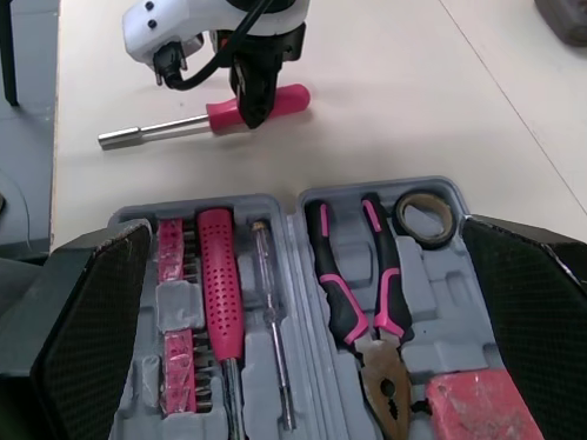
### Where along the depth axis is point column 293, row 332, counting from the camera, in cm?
27.8 cm

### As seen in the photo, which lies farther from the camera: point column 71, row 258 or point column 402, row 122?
point column 402, row 122

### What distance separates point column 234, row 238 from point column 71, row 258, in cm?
24.4 cm

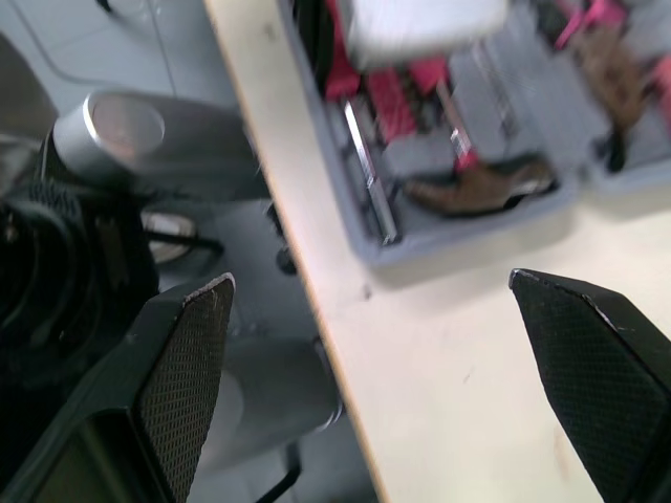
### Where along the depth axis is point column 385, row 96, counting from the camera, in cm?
22.8 cm

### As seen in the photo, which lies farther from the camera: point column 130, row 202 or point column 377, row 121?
point column 130, row 202

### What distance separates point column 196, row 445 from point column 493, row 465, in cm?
17.5 cm

